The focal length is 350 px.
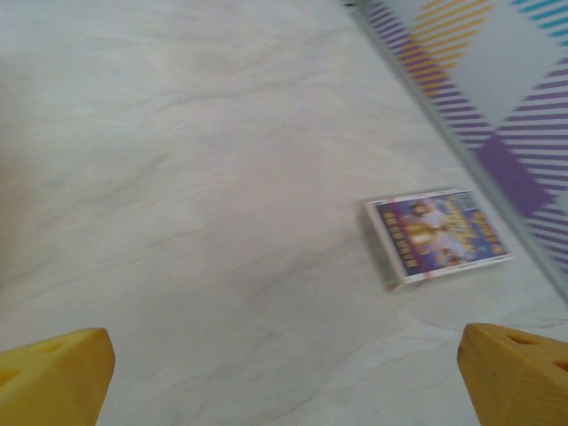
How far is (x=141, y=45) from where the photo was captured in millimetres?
322

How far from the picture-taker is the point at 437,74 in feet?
1.34

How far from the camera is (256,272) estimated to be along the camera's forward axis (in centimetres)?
21.8

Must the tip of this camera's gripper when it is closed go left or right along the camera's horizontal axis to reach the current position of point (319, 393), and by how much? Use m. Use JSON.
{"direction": "right", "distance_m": 0.020}

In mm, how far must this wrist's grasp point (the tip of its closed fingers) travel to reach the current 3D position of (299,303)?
120

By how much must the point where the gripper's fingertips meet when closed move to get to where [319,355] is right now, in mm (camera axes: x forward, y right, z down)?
(104, 21, 45)

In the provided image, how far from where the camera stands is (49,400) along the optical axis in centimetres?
6.9

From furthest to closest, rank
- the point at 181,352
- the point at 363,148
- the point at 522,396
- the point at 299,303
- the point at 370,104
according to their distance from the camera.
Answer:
the point at 370,104
the point at 363,148
the point at 299,303
the point at 181,352
the point at 522,396

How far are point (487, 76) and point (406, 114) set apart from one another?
0.10m

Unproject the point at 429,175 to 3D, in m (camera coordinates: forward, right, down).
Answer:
(0.287, 0.124, -0.032)

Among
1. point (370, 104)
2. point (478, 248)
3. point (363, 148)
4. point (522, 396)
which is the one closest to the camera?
point (522, 396)

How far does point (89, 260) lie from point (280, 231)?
0.12 metres

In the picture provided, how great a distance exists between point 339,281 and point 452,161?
0.532ft

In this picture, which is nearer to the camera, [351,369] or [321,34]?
[351,369]

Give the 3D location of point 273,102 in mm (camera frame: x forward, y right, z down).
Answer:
(306, -5, -98)

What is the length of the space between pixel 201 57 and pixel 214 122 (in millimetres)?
87

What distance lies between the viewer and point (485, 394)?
0.275ft

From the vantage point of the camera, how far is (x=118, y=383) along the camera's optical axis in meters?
0.18

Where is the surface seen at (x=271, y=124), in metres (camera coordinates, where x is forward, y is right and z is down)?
(0.291, -0.007, -0.075)

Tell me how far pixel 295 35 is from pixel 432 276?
11.24 inches

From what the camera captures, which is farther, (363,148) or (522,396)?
(363,148)

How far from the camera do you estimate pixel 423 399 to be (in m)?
0.19

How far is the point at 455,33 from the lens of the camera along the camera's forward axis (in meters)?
0.37

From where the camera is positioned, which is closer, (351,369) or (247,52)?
(351,369)

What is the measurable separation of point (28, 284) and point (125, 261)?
0.05 metres

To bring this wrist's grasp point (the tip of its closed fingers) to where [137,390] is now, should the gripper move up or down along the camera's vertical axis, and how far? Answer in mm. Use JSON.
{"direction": "down", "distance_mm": 54}

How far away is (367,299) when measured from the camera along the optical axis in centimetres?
21.9
